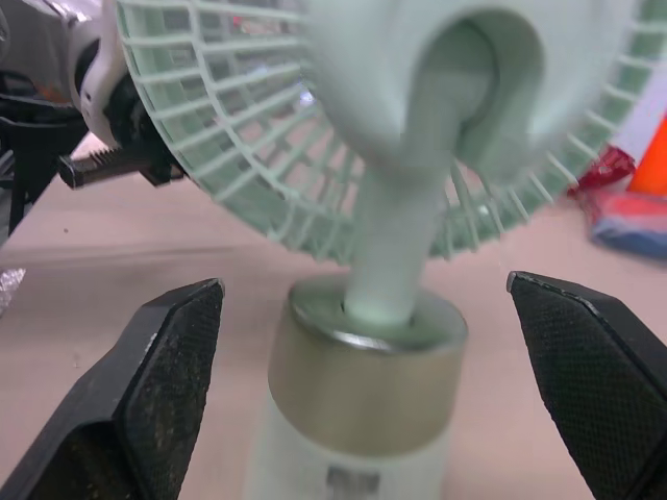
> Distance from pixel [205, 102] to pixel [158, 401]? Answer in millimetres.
72 millimetres
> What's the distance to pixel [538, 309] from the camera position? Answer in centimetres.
8.8 centimetres
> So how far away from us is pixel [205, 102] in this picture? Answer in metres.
0.101 metres
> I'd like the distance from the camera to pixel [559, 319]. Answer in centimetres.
8.0 centimetres
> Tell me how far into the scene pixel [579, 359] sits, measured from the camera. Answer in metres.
0.073 metres
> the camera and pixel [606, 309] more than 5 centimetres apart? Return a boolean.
True
